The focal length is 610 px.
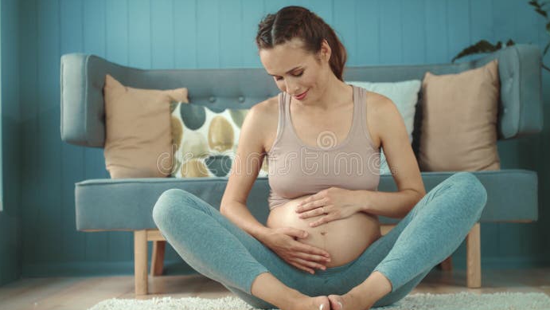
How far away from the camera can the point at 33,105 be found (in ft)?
11.0

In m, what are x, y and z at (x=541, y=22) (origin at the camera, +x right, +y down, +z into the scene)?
(1.49, -0.74, 3.40)

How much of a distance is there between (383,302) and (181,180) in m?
1.05

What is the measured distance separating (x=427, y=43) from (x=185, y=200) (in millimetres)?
2258

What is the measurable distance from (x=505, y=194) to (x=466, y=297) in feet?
1.85

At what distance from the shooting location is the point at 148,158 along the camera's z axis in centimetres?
284

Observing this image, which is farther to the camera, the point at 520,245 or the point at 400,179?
the point at 520,245

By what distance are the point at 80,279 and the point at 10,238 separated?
0.42 meters

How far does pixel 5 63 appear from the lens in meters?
3.13

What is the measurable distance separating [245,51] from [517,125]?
1536mm

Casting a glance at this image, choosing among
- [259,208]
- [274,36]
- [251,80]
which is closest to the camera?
[274,36]

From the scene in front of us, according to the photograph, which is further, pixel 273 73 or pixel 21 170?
pixel 21 170

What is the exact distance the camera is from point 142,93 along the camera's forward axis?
2956 mm

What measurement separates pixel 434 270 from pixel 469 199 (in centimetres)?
174

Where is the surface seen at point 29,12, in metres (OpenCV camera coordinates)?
(-1.36, -0.79, 3.39)

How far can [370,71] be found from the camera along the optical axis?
3155 millimetres

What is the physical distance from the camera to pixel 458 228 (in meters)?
1.54

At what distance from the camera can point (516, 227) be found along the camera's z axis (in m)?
3.35

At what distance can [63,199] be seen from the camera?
11.0 ft

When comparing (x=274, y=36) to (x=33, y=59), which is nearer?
(x=274, y=36)

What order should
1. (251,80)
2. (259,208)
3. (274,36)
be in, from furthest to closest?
(251,80) > (259,208) > (274,36)

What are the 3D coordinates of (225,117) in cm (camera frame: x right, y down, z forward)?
(-24, -18, 294)

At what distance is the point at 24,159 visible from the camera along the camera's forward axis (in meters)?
3.34
